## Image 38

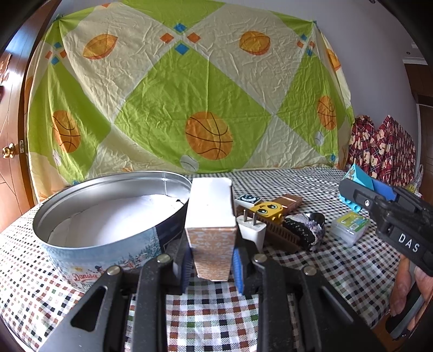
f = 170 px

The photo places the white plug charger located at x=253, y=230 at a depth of 17 cm.
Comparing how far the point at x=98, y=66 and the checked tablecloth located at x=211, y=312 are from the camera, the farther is the point at x=98, y=66.
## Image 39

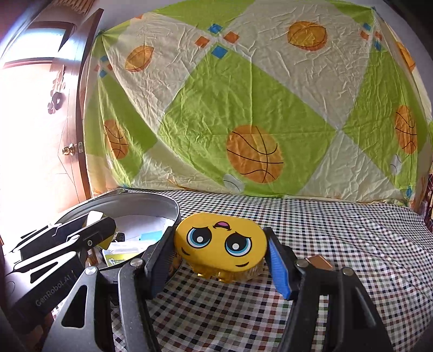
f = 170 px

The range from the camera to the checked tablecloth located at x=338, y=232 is 28 cm.
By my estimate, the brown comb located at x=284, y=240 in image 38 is 19 cm from the camera.
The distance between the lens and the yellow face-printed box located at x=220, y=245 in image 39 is 10 cm.
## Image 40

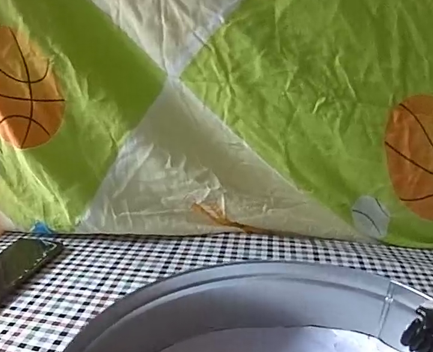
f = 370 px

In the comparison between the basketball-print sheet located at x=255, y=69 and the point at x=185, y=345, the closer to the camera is the point at x=185, y=345.
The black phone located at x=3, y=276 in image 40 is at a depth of 34 cm.
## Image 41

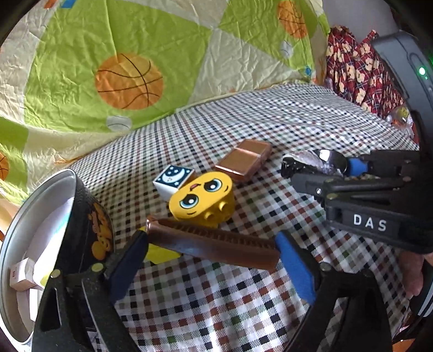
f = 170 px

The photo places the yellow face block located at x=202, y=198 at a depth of 15 cm.
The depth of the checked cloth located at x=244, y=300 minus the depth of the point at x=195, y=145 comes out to -18 cm.
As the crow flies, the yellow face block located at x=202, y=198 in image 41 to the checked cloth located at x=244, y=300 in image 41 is 9 cm.
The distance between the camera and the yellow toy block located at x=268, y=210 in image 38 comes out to 24 cm.
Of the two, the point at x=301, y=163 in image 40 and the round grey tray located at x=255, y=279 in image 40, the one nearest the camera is the round grey tray located at x=255, y=279 in image 40.
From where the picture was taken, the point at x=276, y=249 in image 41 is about 10 cm away.
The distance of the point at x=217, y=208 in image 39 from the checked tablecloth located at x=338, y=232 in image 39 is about 30 cm.
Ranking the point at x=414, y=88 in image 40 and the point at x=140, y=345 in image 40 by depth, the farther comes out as the point at x=414, y=88 in image 40.
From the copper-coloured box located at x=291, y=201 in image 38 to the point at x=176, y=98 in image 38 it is 43 cm.
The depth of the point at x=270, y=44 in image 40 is 38 cm.
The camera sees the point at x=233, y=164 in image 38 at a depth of 57 cm.
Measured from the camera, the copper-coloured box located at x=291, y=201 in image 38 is 30 cm away.
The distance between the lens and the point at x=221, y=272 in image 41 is 12 cm.
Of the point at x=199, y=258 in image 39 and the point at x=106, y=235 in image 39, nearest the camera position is the point at x=199, y=258 in image 39.
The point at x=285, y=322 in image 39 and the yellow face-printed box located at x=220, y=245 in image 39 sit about 14 cm from each other.
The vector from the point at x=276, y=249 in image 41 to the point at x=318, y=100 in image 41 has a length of 44 cm.
